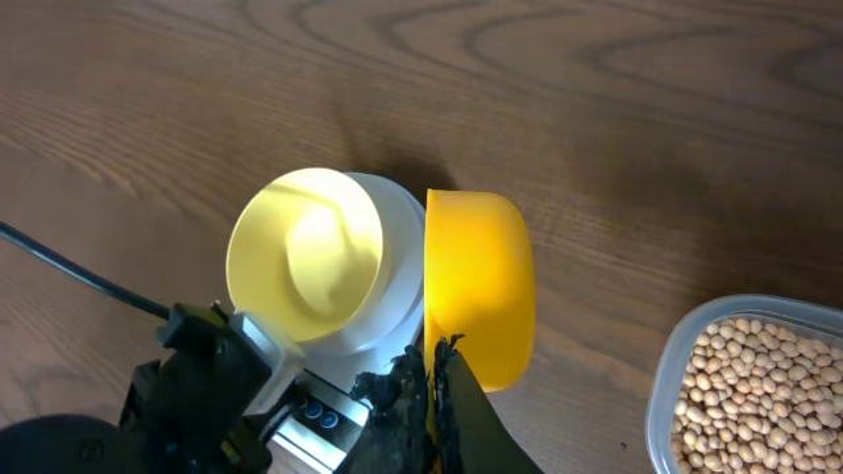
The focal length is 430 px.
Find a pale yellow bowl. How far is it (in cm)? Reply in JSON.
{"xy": [306, 257], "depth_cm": 33.0}
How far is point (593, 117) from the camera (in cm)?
33.7
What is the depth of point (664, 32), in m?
0.339
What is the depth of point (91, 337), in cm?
42.8
